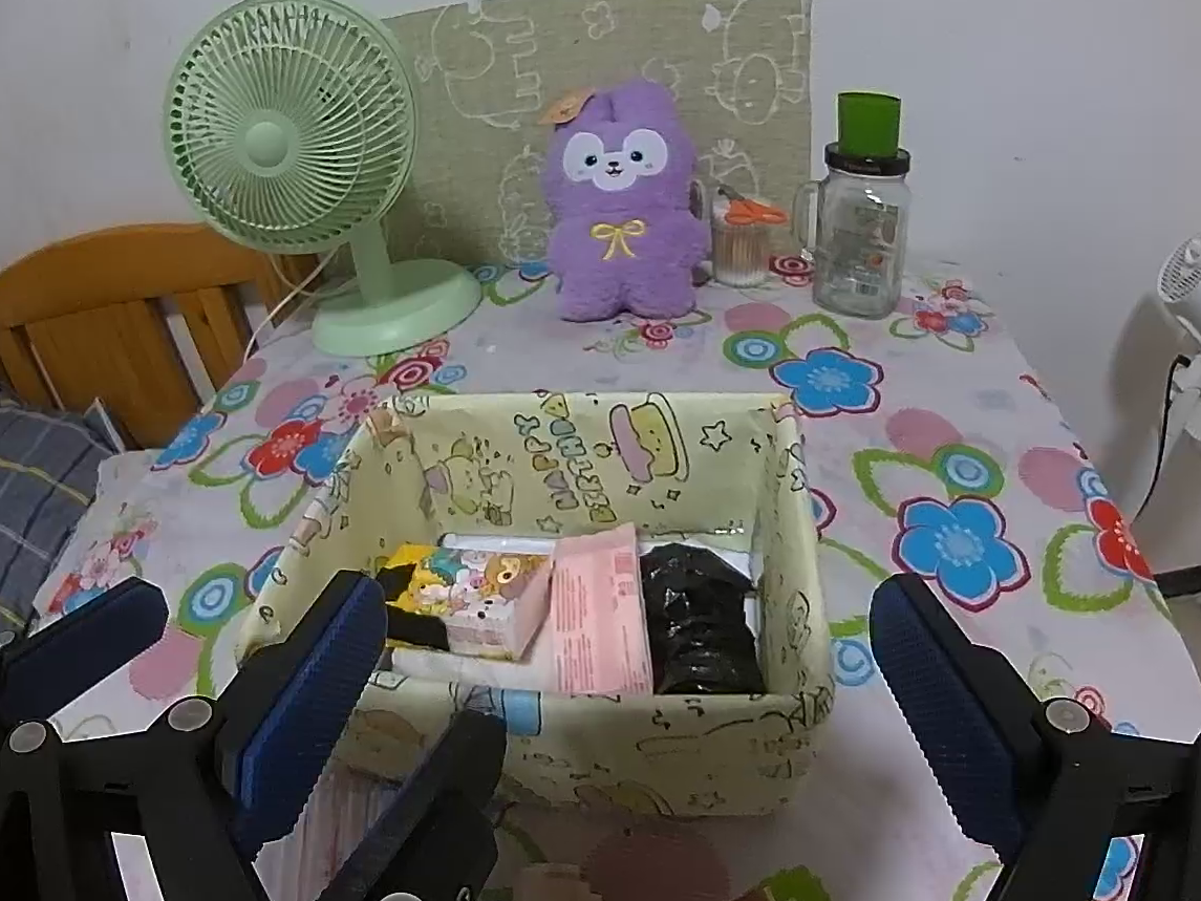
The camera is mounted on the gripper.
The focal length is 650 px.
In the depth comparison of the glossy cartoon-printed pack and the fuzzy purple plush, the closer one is the glossy cartoon-printed pack.
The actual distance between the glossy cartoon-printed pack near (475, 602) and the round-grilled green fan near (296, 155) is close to 35.1 cm.
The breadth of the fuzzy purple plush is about 12.5 cm.
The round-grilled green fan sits 39.9 cm from the camera.
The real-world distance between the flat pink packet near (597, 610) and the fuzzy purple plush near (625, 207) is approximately 36.0 cm.
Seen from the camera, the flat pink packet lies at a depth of 25.6 cm.
